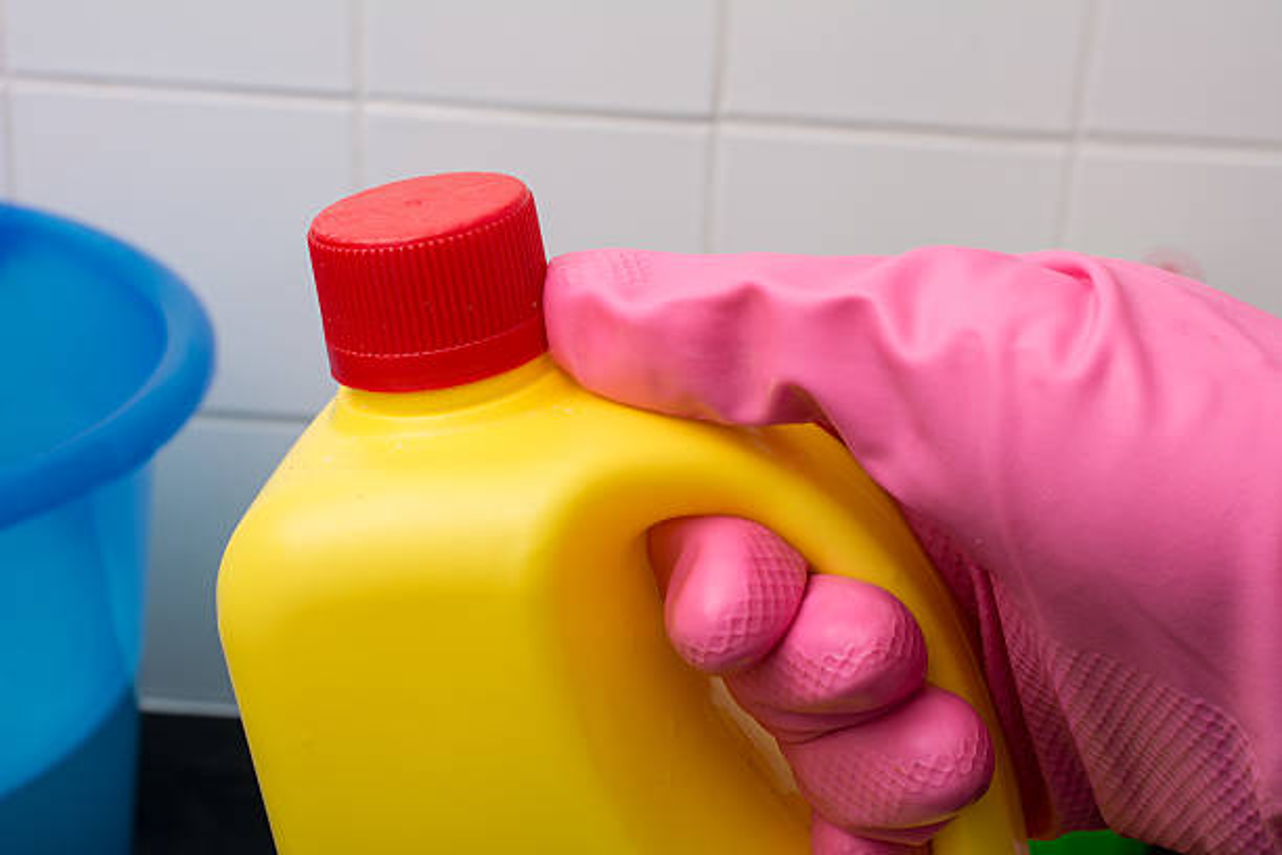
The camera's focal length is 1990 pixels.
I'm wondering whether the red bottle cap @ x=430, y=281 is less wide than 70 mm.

yes

